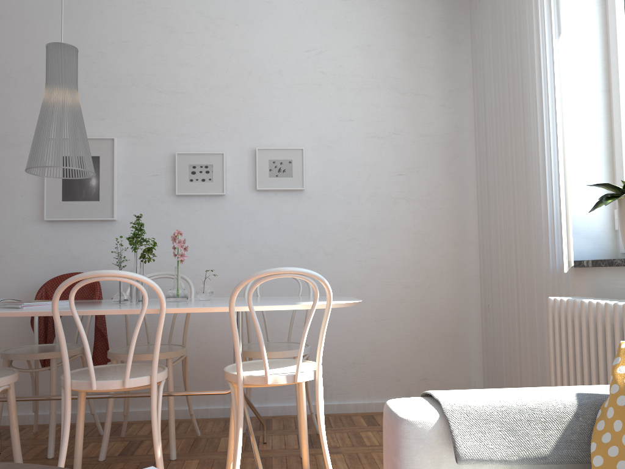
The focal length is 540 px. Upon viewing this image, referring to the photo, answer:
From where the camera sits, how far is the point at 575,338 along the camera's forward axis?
209 centimetres

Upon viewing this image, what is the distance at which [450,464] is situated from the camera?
1130mm

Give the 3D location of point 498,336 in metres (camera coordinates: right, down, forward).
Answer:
(1.08, 0.54, 3.14)

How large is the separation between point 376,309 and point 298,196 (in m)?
0.90

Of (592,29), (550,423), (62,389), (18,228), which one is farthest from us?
(18,228)

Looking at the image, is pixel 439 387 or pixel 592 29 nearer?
pixel 592 29

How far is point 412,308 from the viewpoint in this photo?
3558mm

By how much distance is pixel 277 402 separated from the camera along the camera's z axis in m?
3.46

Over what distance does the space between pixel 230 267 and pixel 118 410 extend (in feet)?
3.69

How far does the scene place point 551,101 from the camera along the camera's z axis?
251cm

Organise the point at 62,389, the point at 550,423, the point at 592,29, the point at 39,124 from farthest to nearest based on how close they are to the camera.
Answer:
the point at 592,29 → the point at 39,124 → the point at 62,389 → the point at 550,423

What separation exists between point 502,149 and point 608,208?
70 cm

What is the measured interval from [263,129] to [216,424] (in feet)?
6.17

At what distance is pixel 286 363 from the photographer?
232 cm

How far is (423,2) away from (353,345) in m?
2.35

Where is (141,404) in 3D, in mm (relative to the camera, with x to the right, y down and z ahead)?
(-1069, 1006, 3393)

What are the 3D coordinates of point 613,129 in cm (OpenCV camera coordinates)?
(142, -54, 255)

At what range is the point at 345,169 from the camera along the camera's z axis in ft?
11.7

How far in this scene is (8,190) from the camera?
3404mm

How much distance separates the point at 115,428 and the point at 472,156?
284cm

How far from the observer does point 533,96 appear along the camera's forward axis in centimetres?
268

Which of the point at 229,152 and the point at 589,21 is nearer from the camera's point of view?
the point at 589,21

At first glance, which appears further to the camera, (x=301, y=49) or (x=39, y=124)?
(x=301, y=49)
